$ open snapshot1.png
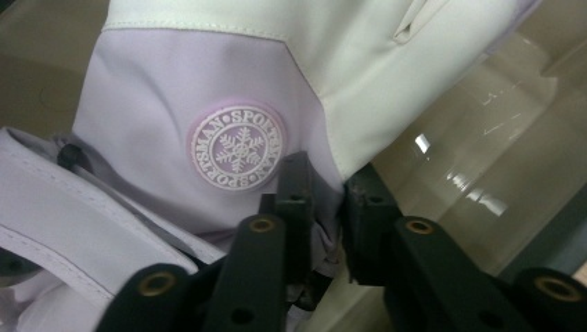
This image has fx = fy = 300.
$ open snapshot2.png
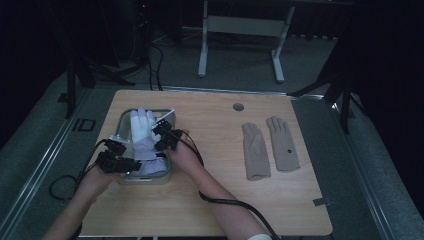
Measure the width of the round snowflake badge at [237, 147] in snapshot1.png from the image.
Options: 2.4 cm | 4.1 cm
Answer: 2.4 cm
